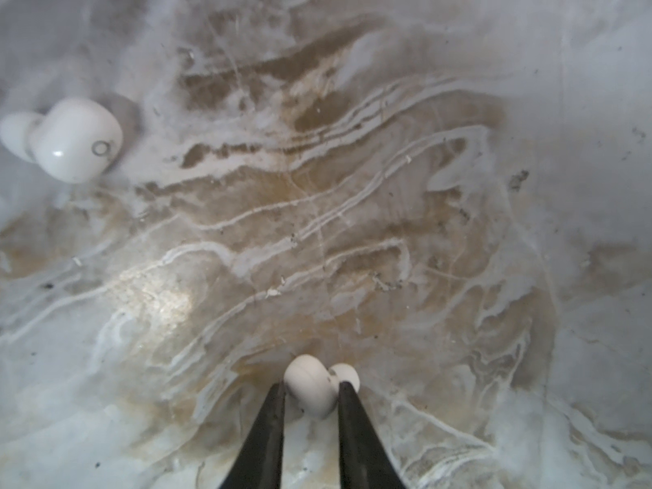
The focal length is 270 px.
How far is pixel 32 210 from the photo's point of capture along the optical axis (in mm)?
76

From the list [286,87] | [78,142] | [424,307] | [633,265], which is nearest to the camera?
[78,142]

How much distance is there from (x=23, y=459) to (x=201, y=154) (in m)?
0.113

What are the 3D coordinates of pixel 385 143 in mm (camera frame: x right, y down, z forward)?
(20, -33, 97)

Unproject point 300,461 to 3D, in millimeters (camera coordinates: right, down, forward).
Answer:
(-11, 82, 111)

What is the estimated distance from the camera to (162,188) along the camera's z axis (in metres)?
0.083

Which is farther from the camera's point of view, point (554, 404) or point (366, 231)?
point (554, 404)

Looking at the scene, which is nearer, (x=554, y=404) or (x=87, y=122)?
(x=87, y=122)

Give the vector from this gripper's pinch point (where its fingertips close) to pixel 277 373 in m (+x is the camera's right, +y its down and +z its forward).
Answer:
(-0.012, -0.004, 0.008)

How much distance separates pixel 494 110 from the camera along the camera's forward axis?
0.104 metres

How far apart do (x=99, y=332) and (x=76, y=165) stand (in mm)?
51

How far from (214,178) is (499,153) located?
0.105 meters

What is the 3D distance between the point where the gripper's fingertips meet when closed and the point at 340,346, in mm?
21

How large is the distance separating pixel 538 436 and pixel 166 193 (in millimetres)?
190

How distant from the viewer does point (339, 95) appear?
0.091m

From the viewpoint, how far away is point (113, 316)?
0.086 meters

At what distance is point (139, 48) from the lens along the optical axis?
0.076 meters

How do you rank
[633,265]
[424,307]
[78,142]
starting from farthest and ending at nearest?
[633,265] > [424,307] > [78,142]

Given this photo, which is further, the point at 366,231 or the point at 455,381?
the point at 455,381

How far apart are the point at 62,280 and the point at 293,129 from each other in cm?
8.5

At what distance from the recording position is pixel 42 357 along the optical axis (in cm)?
8.3

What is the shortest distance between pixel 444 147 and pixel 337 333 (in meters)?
0.076

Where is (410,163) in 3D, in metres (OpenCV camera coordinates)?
(0.030, -0.027, 0.100)

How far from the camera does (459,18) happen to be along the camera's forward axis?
95 millimetres

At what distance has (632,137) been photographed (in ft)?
0.394

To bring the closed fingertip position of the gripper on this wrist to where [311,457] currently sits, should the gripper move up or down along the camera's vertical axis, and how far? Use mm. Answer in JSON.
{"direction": "down", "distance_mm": 31}

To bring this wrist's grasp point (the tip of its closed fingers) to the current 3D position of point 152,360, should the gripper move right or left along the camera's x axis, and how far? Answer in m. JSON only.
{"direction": "left", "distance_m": 0.053}
